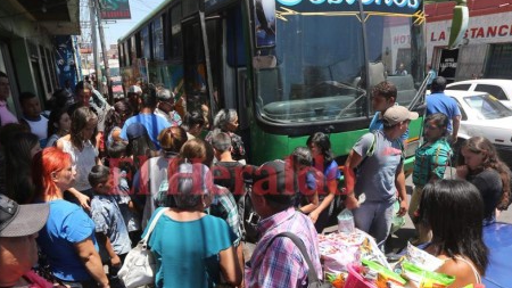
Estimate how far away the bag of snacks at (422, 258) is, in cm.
174.0
